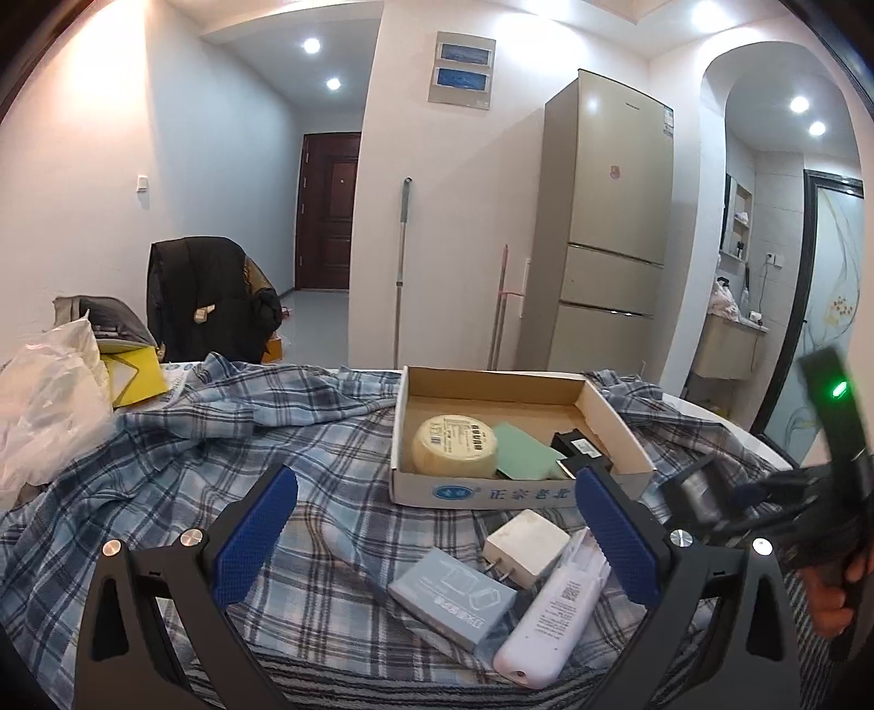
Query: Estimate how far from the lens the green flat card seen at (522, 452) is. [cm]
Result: Its depth is about 32.4 centimeters.
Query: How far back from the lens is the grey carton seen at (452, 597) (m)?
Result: Maybe 0.166 meters.
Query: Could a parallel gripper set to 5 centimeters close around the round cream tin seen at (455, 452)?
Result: No.
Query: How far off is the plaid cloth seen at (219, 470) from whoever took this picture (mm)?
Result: 256 millimeters or so.
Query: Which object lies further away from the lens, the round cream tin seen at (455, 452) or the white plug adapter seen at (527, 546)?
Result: The round cream tin is further.
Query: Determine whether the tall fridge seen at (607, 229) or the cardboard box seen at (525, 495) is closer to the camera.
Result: The closer one is the cardboard box.
